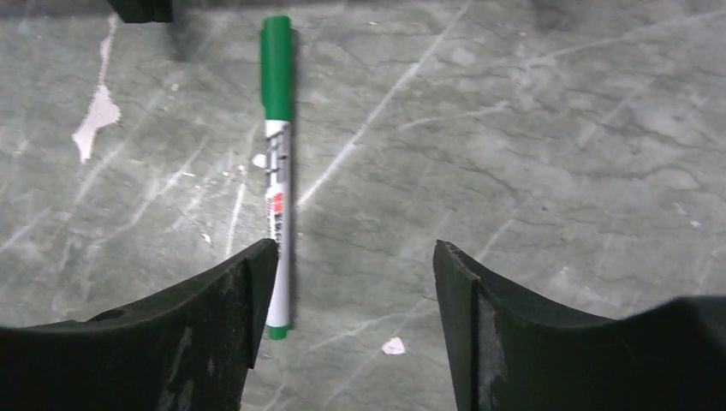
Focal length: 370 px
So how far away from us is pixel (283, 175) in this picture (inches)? The camera is 6.3 inches from pixel (283, 175).
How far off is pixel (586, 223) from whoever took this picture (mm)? Its depth is about 160 millimeters.
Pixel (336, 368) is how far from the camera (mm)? Approximately 180 millimeters.
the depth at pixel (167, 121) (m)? About 0.171 meters.
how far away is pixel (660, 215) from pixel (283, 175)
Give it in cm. The distance is about 16.2 centimeters.
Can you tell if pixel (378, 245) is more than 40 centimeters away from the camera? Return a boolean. false
